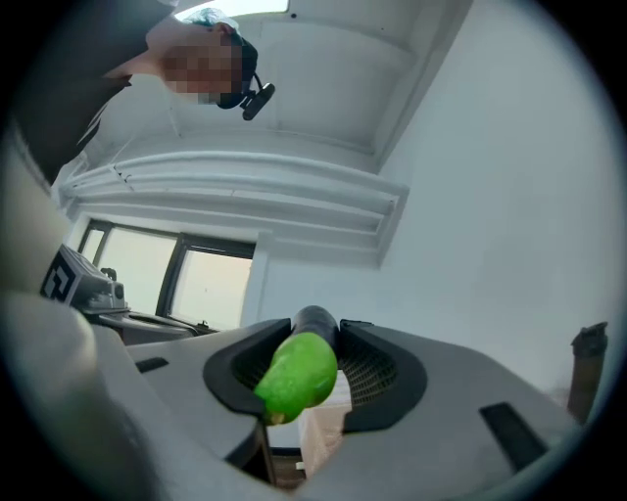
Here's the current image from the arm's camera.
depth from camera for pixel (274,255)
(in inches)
44.3 in.
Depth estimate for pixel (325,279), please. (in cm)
111.1 cm.
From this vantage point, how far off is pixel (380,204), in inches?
42.5 in.
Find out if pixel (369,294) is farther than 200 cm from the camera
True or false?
False.
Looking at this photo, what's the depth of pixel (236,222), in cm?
118.0 cm.
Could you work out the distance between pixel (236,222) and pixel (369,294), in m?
1.261 m.
